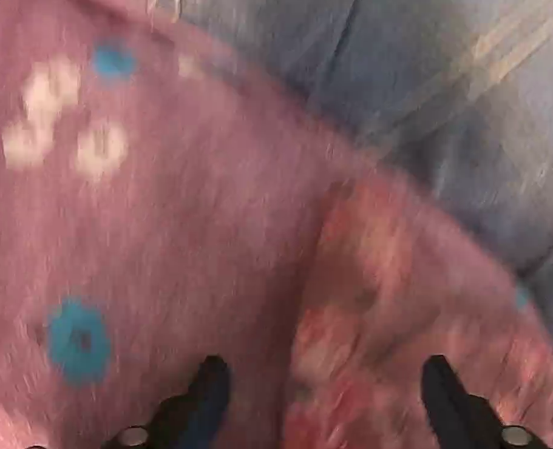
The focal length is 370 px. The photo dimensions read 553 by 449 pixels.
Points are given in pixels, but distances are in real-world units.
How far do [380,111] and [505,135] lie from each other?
6.9 cm

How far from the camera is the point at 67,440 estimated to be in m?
0.086

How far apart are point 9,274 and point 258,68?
139 millimetres

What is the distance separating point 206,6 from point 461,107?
0.433 feet

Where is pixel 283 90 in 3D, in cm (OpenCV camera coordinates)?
(0.2, -6.7, 17.9)

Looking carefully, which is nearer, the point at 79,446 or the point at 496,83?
the point at 79,446

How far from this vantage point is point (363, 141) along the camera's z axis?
0.193 meters

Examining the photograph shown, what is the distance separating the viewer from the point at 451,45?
0.144m

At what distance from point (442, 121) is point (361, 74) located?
0.048m

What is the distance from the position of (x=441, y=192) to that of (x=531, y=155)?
5.9cm

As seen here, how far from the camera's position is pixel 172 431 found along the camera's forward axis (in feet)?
0.250

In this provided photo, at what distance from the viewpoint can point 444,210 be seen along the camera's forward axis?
0.214 meters

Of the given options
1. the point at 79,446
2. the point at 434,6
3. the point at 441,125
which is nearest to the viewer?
the point at 79,446

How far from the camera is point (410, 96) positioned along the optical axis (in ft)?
0.551

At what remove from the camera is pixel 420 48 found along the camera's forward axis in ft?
0.489

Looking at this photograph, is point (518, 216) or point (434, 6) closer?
point (434, 6)

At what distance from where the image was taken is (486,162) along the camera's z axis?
0.183 metres

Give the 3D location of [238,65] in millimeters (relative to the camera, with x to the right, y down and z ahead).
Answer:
(-20, -77, 171)

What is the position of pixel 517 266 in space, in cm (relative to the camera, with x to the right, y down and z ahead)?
(17.7, 2.7, 23.4)

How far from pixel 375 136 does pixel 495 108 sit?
6.5 cm

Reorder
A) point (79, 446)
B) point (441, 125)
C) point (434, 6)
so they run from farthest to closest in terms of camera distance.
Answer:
point (441, 125), point (434, 6), point (79, 446)

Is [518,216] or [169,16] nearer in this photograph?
[169,16]

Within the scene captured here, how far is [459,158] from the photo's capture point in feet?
0.610
